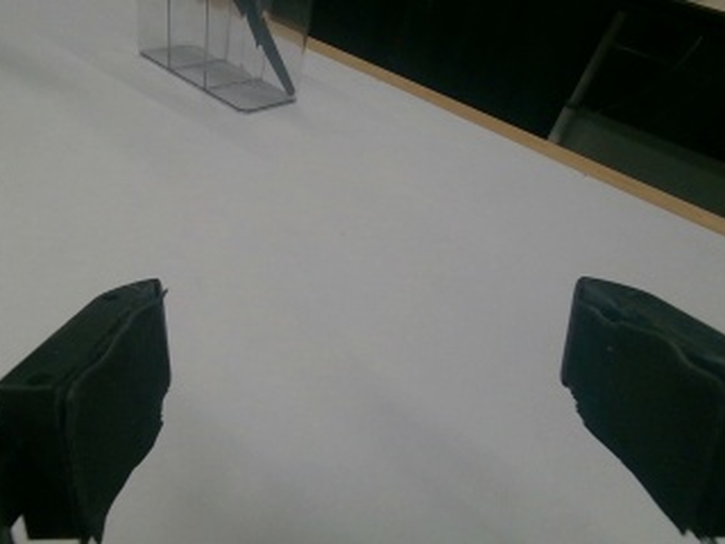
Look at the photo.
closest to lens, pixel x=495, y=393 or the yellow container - not in this picture
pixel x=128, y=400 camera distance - 0.072 metres
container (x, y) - x=216, y=53
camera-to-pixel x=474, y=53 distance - 1.563 metres
